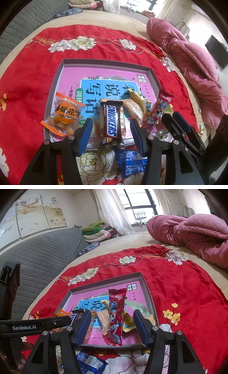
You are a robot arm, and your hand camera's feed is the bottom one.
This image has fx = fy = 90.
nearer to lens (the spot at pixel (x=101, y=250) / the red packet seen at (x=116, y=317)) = red packet seen at (x=116, y=317)
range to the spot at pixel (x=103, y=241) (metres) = 1.52
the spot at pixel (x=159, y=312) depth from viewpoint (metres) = 0.17
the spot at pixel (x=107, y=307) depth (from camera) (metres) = 0.24
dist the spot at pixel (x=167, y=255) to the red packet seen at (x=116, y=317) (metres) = 0.39
